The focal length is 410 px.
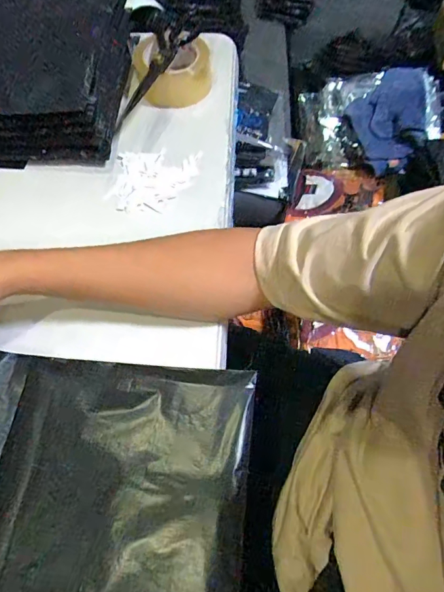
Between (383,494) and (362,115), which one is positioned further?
(362,115)

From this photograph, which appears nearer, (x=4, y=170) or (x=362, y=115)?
(x=4, y=170)

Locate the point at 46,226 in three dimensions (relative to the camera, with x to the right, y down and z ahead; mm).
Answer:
(-225, -89, 526)

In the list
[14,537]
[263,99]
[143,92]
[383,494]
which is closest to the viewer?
[14,537]

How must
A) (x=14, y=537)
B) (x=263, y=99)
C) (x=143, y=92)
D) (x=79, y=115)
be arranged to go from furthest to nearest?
(x=263, y=99) > (x=143, y=92) > (x=79, y=115) > (x=14, y=537)

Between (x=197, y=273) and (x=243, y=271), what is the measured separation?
44mm

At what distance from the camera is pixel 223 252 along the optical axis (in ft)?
1.313

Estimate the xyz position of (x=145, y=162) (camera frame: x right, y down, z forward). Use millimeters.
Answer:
(-105, -183, 560)

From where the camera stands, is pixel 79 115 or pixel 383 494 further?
pixel 79 115

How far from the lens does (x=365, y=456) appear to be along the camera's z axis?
427mm

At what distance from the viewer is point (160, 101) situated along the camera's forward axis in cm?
60.1

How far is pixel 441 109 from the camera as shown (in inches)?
42.89

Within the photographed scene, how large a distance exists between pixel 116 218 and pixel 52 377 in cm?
21.1

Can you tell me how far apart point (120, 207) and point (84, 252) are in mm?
150

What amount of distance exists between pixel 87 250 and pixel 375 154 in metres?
0.796

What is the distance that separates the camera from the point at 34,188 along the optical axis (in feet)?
1.793

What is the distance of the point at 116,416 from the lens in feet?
1.300

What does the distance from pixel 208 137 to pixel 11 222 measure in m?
0.284

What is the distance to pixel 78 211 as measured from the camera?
20.87 inches

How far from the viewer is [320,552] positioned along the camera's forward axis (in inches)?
16.72

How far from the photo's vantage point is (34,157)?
1.826ft

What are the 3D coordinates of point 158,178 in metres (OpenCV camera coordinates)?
(-0.084, -0.155, 0.541)

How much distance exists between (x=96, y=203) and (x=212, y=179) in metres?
0.154
